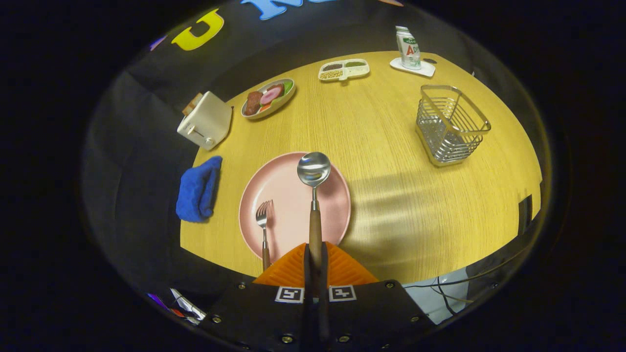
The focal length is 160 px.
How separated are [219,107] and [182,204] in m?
0.409

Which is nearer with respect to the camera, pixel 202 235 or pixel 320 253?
pixel 320 253

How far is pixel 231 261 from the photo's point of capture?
27.8 centimetres

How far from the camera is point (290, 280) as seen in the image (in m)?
0.082

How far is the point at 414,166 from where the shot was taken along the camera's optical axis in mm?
220

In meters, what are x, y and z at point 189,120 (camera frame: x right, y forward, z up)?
(-0.378, 0.322, 0.211)

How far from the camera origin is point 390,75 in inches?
12.60

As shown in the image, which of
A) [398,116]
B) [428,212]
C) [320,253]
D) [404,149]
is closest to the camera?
[320,253]

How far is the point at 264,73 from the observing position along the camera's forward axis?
0.521 metres

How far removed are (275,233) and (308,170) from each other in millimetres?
147

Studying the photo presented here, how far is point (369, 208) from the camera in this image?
0.224m

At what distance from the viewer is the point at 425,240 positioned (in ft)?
0.573

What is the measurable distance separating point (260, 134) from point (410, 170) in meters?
0.362

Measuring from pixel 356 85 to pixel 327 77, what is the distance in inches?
4.24

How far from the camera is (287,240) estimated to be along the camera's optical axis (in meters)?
0.241

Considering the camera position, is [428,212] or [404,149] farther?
[404,149]

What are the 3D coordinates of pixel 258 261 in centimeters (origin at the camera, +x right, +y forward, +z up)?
(-11.2, 25.6, -17.4)

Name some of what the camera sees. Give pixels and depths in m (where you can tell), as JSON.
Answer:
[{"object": "spoon", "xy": [314, 168]}, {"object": "divided dish", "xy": [344, 69], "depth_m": 0.383}, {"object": "wooden table", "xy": [401, 195], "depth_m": 0.213}, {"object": "blue cloth", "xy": [198, 189], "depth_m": 0.320}, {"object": "fork", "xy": [263, 220], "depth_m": 0.255}, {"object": "white coaster", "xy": [425, 69]}]
